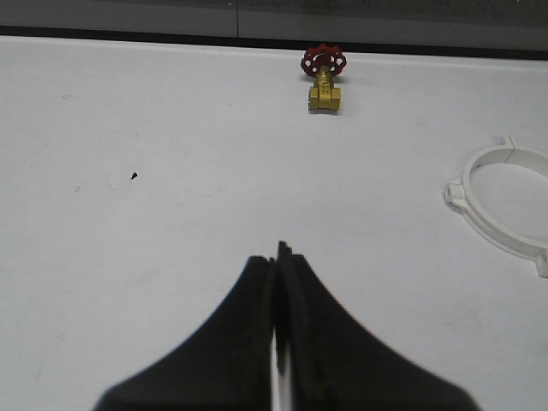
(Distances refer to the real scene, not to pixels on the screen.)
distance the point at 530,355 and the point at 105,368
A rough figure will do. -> 0.31 meters.
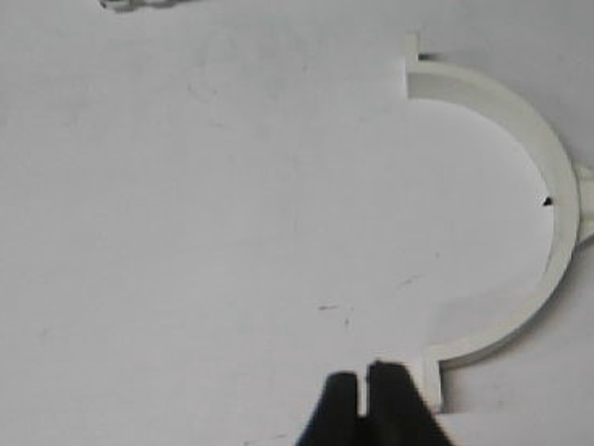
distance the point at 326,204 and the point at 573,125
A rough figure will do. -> 0.11 meters.
